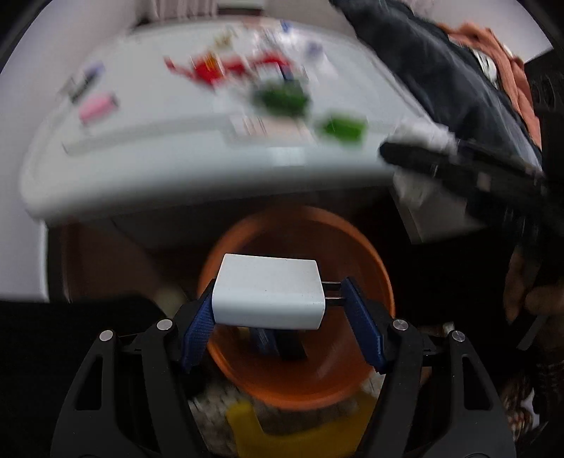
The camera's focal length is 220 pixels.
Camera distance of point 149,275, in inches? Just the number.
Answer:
17.5
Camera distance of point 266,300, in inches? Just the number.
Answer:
3.8
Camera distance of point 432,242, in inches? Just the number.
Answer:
14.2
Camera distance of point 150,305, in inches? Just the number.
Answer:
11.1
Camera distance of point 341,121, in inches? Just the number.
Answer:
8.1
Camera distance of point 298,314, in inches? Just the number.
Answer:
3.8
